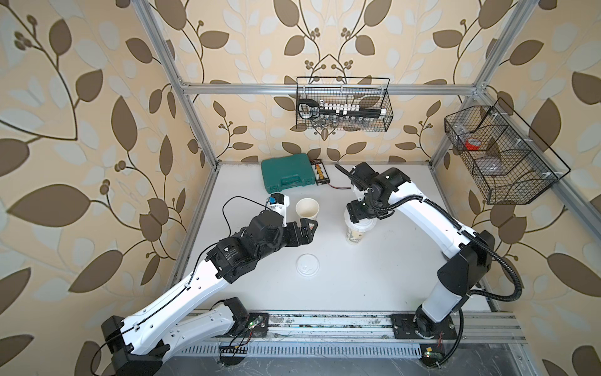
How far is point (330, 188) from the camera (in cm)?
113.9
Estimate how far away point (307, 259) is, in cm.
89.7
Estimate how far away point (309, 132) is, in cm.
113.2
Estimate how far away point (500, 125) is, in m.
0.798
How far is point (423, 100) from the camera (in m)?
0.996
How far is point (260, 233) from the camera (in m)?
0.490
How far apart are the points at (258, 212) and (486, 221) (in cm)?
91.3
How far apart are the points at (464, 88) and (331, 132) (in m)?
0.575
